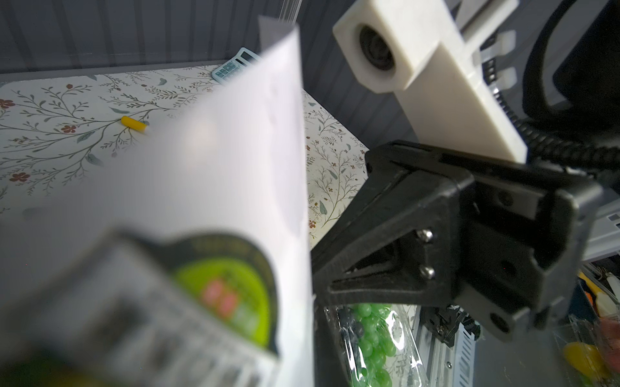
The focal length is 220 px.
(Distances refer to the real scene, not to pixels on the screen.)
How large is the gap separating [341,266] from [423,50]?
8.1 cm

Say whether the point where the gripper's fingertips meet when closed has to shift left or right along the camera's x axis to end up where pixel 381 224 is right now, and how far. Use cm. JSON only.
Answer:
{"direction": "right", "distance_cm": 3.0}

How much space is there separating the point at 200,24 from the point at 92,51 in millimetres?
225

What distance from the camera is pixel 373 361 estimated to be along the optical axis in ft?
0.923

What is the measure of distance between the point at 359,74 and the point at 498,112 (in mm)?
53

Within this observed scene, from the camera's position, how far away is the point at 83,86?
0.367 m

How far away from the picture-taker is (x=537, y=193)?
7.3cm

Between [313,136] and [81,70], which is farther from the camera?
[313,136]

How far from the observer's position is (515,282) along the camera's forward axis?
0.272ft

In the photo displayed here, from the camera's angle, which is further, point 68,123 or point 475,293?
point 68,123

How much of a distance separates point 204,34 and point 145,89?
0.763ft

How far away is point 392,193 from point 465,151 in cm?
3.9

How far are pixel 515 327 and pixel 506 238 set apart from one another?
34 mm

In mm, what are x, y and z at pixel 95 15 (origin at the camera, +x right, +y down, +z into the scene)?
(-374, -290, 378)

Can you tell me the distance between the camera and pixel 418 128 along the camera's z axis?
11.5 cm

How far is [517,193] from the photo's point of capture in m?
0.078

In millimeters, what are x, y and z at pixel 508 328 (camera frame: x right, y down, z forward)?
(79, 50, 86)

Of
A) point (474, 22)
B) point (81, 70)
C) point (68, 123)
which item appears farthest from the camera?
point (81, 70)

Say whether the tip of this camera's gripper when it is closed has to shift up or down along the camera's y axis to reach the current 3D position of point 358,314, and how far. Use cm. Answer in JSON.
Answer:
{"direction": "down", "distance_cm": 10.9}

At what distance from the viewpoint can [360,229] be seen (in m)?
0.096

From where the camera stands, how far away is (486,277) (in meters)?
0.094

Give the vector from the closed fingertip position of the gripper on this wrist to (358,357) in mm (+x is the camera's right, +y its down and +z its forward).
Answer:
(61, 143, 177)

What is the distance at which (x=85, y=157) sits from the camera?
30.5 centimetres

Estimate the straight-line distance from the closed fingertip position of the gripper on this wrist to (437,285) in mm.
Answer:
61

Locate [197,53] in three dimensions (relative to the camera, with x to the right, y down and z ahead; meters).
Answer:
(-0.293, -0.341, 0.566)

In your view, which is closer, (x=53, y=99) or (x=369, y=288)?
(x=369, y=288)

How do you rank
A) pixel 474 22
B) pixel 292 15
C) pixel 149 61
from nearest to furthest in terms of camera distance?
1. pixel 474 22
2. pixel 149 61
3. pixel 292 15
